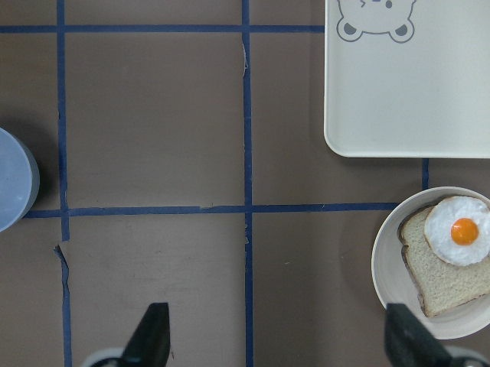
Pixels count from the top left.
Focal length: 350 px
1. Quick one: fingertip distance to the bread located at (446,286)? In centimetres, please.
around 40.1 centimetres
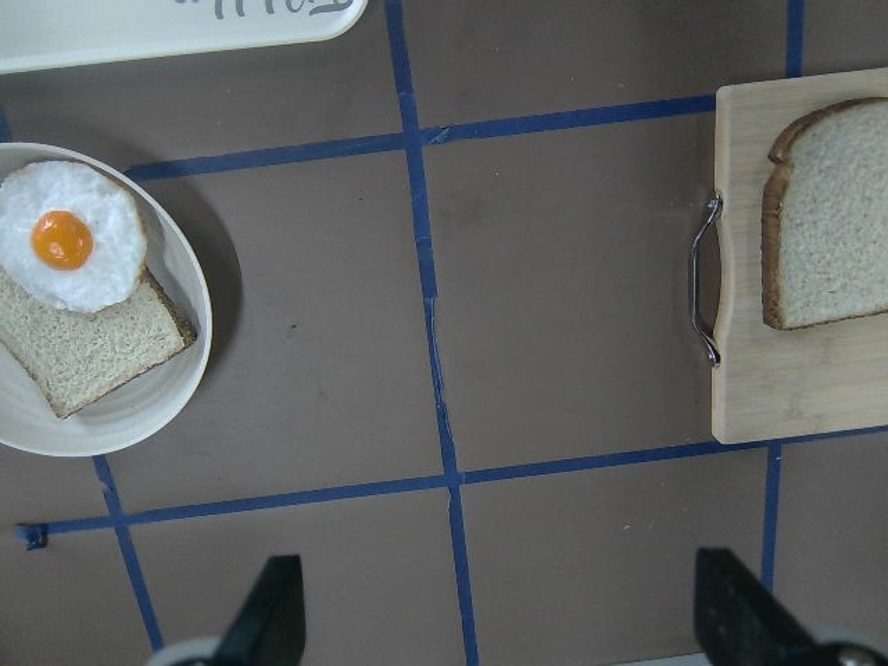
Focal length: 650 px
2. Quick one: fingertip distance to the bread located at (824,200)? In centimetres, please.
around 34.6 centimetres
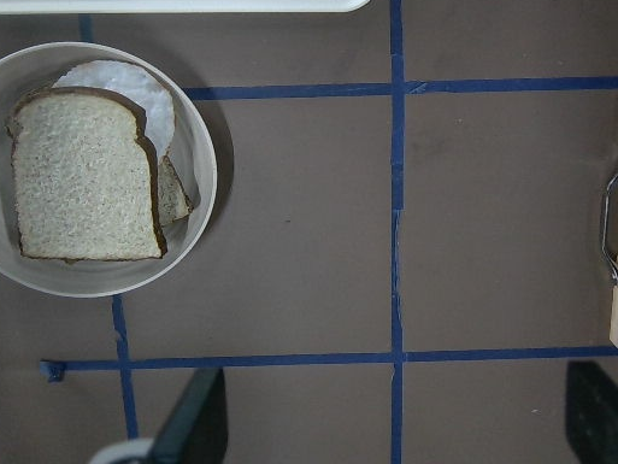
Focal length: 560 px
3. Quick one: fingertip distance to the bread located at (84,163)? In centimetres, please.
around 33.9 centimetres
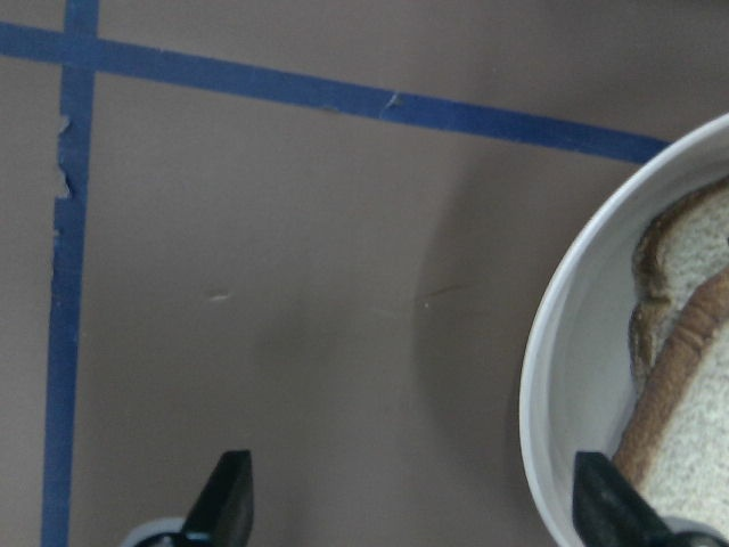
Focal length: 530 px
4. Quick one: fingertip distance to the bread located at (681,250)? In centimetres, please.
around 11.8 centimetres
